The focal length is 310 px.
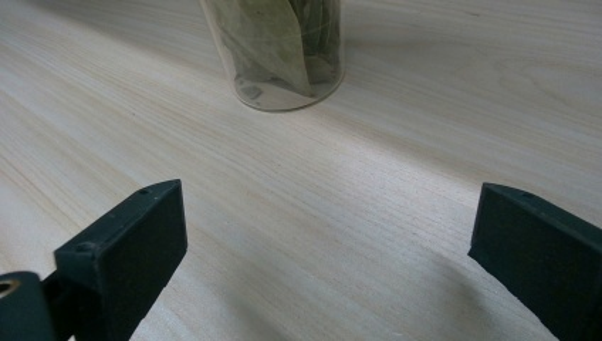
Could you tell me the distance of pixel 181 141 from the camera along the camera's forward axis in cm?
15.6

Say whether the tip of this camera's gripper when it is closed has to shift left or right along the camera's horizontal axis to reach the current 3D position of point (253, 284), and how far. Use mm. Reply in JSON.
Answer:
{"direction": "left", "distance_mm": 26}

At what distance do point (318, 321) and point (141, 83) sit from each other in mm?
171

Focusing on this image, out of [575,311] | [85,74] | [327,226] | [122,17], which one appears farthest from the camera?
[122,17]

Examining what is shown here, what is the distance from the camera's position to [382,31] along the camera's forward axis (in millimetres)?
189

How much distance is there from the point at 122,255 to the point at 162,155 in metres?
0.100

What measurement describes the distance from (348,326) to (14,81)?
0.260m

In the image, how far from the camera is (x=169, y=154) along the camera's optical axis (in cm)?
15.2

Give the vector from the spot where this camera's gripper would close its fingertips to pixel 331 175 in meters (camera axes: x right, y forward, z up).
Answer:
(0.004, 0.021, 0.004)

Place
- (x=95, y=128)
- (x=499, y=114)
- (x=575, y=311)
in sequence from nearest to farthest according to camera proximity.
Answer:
(x=575, y=311), (x=499, y=114), (x=95, y=128)

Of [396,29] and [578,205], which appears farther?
[396,29]

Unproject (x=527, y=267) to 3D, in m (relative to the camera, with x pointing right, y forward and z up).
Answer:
(0.053, 0.071, -0.023)

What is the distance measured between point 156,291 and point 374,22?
7.56 inches

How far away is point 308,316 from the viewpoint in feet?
0.335

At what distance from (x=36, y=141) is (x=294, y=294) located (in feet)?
0.551

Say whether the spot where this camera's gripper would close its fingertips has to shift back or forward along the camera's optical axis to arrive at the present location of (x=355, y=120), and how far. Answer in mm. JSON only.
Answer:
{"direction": "forward", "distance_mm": 37}

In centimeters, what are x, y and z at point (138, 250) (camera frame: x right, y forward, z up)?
(-3.4, 6.5, -1.7)

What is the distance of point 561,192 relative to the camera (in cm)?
11.6

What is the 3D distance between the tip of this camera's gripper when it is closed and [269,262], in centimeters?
3.4

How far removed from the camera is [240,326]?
10.3 centimetres

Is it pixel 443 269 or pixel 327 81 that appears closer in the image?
pixel 443 269

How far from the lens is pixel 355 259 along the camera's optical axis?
0.364 feet

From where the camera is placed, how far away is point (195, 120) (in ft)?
0.537

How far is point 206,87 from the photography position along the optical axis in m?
0.178

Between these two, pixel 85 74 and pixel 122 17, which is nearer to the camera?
pixel 85 74

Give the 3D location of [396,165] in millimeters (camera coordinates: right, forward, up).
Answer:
(41, 132, 2)

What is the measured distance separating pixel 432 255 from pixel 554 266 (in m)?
0.046
